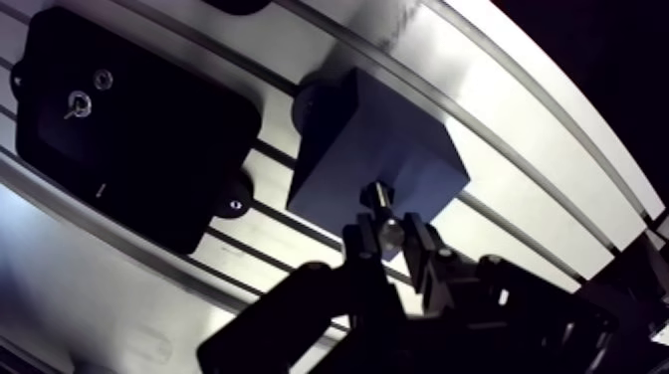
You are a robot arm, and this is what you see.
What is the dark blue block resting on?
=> It is resting on a silvery metal surface with long parallel grooves.
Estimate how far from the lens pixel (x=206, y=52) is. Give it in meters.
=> About 0.235 metres.
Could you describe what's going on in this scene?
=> A dark gripper reaches in from the bottom toward a shiny metal piece in front of a dark blue block. The block sits on a grooved, silvery metal surface, with a flat black box with rounded corners to the left. The upper right corner is very dark.
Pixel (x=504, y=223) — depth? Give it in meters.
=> Approximately 0.304 metres.
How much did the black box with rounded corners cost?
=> The photo can't show its price.
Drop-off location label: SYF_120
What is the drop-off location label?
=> The drop-off location label is SYF_120.
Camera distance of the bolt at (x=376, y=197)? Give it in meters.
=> Its depth is about 0.193 metres.
